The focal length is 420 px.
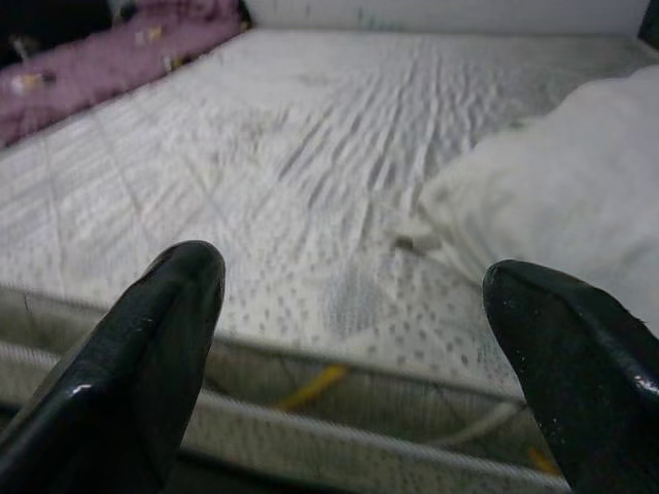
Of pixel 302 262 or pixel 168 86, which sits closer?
pixel 302 262

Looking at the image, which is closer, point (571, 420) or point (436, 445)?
point (571, 420)

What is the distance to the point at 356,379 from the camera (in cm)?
36.8

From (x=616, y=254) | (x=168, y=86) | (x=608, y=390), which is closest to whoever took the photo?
(x=608, y=390)

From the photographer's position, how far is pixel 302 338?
0.393 meters

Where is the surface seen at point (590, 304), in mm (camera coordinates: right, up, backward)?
(44, -10, -71)

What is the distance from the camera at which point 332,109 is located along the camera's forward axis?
33.73 inches

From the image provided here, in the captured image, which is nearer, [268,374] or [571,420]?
[571,420]

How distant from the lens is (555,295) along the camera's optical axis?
7.5 centimetres

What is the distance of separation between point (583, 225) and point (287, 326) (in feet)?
0.887

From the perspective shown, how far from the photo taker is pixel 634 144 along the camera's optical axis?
14.11 inches

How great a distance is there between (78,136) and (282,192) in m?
0.477

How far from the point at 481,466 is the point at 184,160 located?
60.5cm

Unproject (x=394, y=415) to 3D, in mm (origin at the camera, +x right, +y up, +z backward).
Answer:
(56, -149, -365)

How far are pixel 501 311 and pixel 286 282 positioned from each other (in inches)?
14.44

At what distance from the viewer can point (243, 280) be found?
0.455 meters

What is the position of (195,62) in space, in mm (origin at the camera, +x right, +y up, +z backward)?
(-387, 525, -1193)

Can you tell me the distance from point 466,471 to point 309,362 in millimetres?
172

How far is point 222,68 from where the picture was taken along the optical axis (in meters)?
1.135

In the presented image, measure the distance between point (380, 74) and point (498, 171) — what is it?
0.741m

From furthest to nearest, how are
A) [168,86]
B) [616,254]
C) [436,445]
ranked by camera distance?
[168,86] > [436,445] > [616,254]

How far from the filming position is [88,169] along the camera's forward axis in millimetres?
685

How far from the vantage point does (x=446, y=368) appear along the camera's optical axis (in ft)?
1.185
